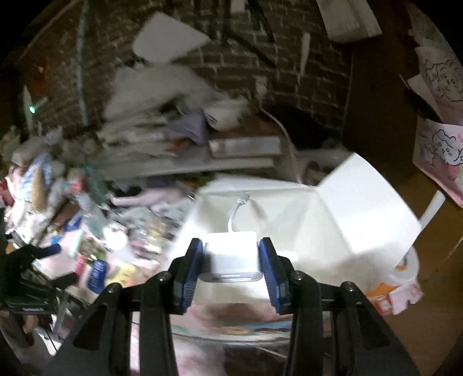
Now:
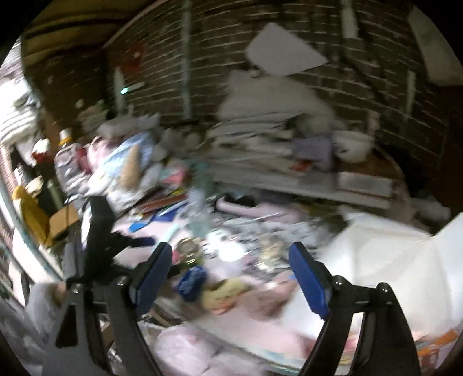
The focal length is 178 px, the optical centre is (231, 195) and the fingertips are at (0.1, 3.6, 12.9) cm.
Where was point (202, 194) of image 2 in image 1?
[88, 196]
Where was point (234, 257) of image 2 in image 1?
[119, 245]
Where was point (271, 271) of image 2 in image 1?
[160, 250]
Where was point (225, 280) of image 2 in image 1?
[120, 268]
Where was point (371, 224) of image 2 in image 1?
[227, 187]
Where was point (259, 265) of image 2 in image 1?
[148, 247]
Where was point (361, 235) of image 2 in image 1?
[219, 199]
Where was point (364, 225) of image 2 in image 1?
[218, 189]
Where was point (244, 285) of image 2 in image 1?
[136, 268]
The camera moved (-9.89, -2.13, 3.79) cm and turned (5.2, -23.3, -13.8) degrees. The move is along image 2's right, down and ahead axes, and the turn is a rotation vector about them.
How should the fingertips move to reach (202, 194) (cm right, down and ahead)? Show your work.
Same point in image 1: (88, 196)
Lens distortion: too large to triangulate
Estimated depth: about 32.2 cm
Right of the camera = (x - centre x) * depth / focal length = (202 - 231) * 32.2 / 178 = -5.2 cm
Down from the camera = (y - centre y) * depth / focal length = (194 - 195) * 32.2 / 178 = -0.2 cm
From the fingertips = (right, down, depth) - fingertips = (-5.2, -0.2, 32.2) - (0.1, 3.6, 12.9) = (-5.3, -3.8, 19.3) cm
Would the fingertips close on that exact spot? no
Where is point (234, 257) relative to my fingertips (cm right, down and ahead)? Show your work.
Same point in image 1: (119, 245)
Lens distortion: too large to triangulate
Estimated depth: about 26.1 cm
Right of the camera: about 0.4 cm
Down from the camera: about 9.5 cm
From the fingertips = (right, down, depth) - fingertips = (0.4, 9.5, 26.1) - (0.1, 3.6, 12.9) = (0.3, 5.9, 13.2) cm
Would the fingertips close on that exact spot? no
